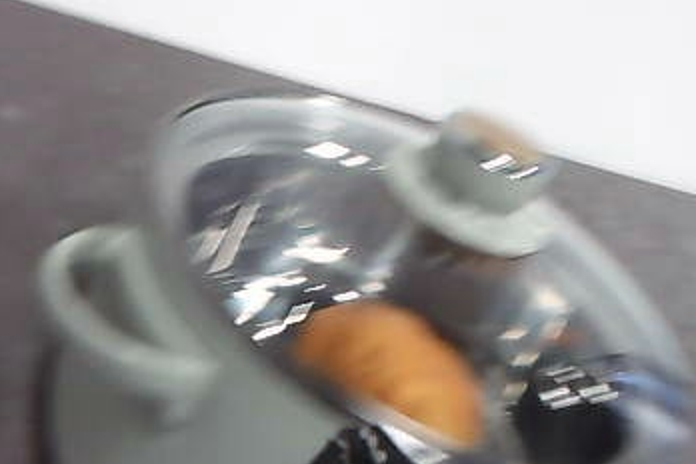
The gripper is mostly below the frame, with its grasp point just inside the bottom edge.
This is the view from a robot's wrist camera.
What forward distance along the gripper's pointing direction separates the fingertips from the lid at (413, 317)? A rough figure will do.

0.24 metres along the approach axis.

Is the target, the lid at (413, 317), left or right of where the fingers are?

Going by the photo, right.

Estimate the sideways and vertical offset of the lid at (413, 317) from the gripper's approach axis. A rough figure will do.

Go 0.02 metres right and 0.08 metres down.

